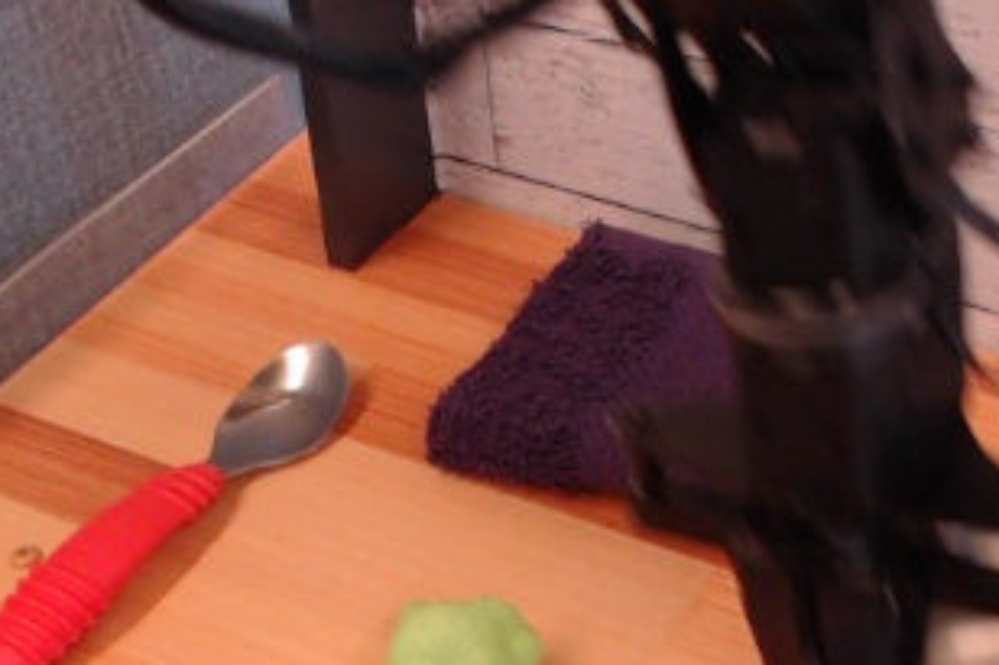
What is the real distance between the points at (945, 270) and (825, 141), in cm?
5.8
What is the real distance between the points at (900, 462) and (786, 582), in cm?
3.7
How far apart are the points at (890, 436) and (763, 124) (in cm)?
7.1
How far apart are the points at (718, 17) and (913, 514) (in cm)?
11.3
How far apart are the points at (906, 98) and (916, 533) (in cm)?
9.5
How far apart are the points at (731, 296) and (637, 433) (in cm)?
5.8
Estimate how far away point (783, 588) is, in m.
0.41
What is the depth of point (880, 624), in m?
0.40
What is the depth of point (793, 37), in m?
0.31
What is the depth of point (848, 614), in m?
0.40
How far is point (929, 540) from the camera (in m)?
0.40
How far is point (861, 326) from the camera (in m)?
0.35
